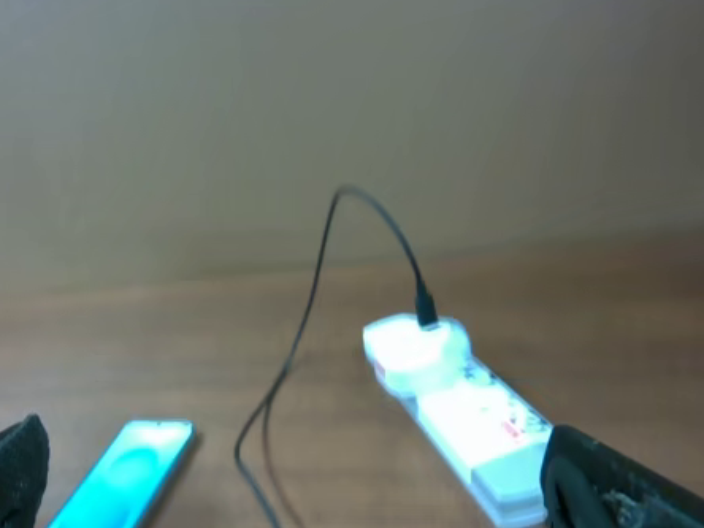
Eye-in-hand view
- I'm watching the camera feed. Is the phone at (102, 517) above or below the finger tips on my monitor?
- Below
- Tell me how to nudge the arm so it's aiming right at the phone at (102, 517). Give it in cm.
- 13.3 centimetres left, 23.3 centimetres down
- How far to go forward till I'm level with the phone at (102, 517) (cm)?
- 17.1 centimetres
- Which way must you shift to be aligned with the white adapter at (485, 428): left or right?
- Right
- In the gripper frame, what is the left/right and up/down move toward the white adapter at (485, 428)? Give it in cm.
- 12.2 centimetres right, 16.7 centimetres down
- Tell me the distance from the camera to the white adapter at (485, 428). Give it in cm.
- 33.3 centimetres
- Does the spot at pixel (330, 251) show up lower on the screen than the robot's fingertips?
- No
